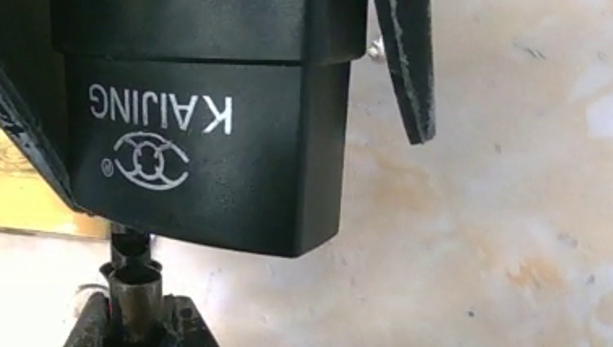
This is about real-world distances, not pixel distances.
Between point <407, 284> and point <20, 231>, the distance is 0.128 meters.
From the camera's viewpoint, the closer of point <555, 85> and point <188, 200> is point <188, 200>.
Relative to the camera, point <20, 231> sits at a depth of 0.224 meters.
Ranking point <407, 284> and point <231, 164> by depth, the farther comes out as point <407, 284>.
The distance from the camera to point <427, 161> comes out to 0.236 meters.
